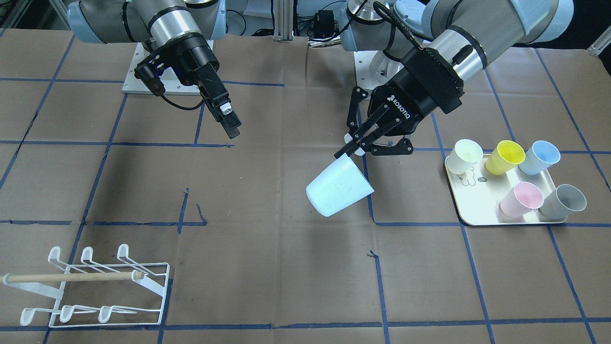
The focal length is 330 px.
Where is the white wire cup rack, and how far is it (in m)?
(127, 292), 0.750 m
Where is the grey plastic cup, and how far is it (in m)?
(558, 204), 0.848 m
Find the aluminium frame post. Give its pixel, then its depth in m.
(283, 10), 1.092 m
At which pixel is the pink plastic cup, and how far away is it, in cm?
(524, 197), 87.8 cm
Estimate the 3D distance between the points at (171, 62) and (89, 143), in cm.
55.5
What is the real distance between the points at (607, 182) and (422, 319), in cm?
70.4
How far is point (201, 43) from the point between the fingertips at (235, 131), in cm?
15.4
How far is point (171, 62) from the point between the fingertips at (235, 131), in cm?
15.5
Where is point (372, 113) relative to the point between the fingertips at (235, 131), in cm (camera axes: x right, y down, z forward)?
21.9, -1.0, -11.6
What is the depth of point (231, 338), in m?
0.717
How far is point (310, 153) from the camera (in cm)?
96.4
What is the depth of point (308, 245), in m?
0.828
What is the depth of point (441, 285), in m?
0.796
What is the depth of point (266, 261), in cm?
80.3
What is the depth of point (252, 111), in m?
1.029
